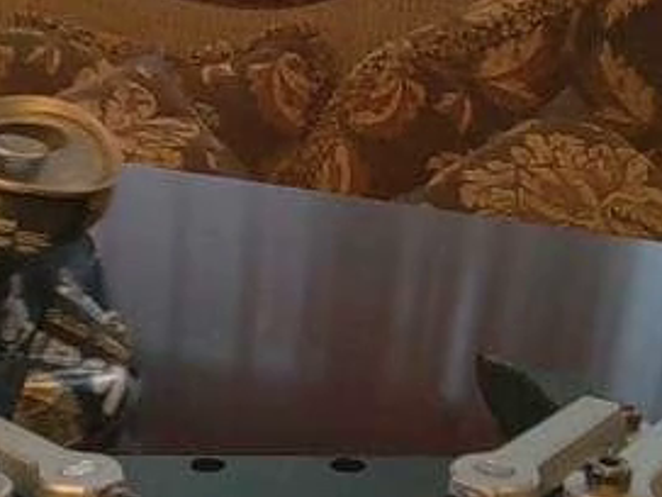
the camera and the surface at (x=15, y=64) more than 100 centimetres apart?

Yes

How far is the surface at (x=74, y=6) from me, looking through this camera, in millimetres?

It's about 1658 millimetres away.

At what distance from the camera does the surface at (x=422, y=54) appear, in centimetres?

It's roughly 140.1 centimetres from the lens.

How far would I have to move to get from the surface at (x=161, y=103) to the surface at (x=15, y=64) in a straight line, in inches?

The distance is about 11.3 inches.

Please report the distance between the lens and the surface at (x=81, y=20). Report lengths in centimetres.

The camera is 164.4 centimetres from the surface at (x=81, y=20).

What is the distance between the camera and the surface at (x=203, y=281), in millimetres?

The depth is 390 millimetres.

